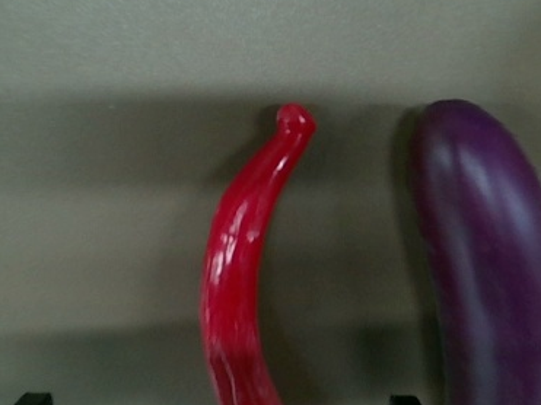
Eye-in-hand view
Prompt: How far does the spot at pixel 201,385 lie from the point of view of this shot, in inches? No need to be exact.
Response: 8 inches

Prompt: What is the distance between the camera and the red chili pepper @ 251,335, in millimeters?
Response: 179 millimeters

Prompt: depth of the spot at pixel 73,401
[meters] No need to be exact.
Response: 0.20 meters

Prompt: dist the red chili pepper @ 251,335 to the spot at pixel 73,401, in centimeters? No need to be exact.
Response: 7 centimeters

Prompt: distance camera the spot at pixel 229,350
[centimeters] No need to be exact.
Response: 18 centimeters

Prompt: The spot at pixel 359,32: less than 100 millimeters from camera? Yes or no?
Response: No

